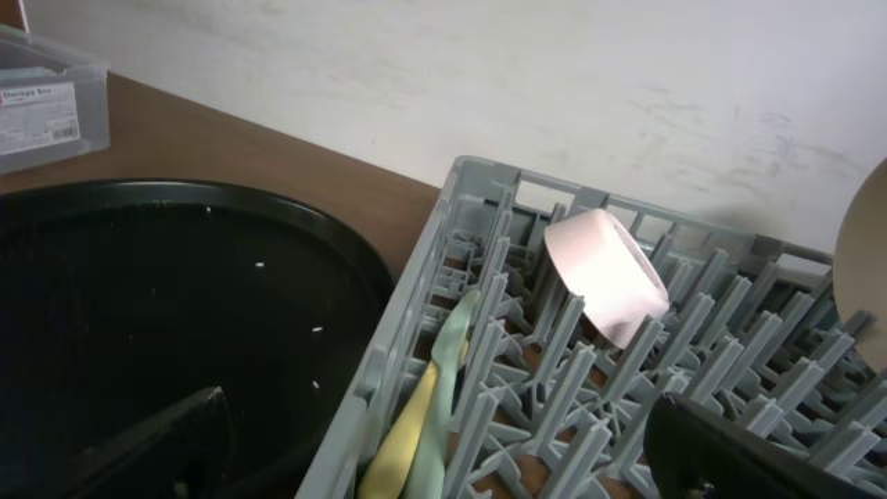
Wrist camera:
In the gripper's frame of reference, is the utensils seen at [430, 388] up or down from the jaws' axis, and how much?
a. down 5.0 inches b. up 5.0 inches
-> a
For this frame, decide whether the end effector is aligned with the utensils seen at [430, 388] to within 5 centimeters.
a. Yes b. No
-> b
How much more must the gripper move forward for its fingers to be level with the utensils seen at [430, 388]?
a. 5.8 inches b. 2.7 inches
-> a
